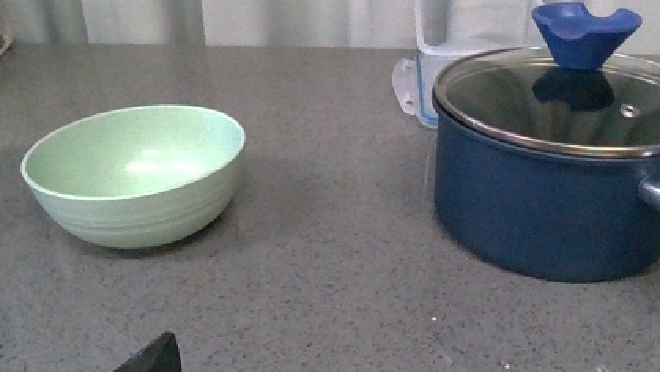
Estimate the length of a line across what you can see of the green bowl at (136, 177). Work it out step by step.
Physical size ≈ 11.7 cm
Edge pixels: (31, 191), (239, 164)
Apparent size = √((239 - 31)² + (191 - 164)²) = 210 px
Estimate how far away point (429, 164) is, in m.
0.504
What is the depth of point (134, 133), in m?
0.456
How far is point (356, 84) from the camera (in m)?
0.662
